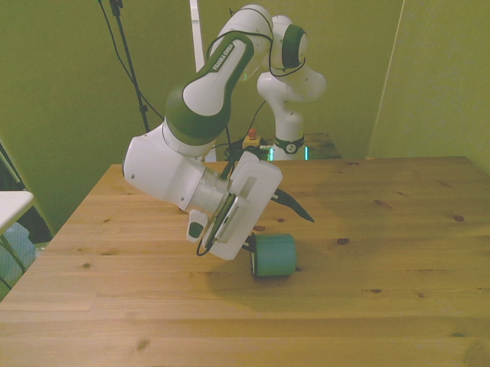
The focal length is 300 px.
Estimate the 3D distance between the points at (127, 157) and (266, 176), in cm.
22.7
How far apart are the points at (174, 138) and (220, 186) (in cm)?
10.8
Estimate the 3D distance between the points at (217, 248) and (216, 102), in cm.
26.6
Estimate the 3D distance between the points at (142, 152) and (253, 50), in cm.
33.9
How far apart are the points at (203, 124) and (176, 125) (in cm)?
4.1
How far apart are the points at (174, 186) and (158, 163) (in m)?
0.044
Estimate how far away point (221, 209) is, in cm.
51.7
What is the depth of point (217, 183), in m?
0.505
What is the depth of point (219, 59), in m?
0.508
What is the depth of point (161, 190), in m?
0.487
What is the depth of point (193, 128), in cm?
44.6
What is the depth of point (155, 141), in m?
0.508
